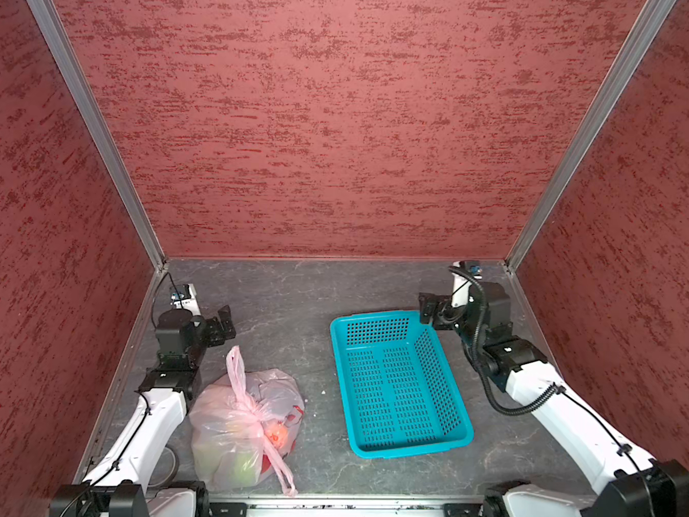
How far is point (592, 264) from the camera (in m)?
0.922
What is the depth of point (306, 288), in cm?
116.5
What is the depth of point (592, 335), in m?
0.922
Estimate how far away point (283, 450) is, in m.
0.809
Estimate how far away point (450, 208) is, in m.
1.115
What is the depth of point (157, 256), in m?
1.241
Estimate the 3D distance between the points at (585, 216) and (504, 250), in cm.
29.8
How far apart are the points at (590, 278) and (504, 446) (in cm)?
46.7
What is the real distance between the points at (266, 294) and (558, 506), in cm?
85.7
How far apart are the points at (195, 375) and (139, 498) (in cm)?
24.3
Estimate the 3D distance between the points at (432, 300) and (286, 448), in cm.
45.0
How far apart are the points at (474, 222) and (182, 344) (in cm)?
94.6
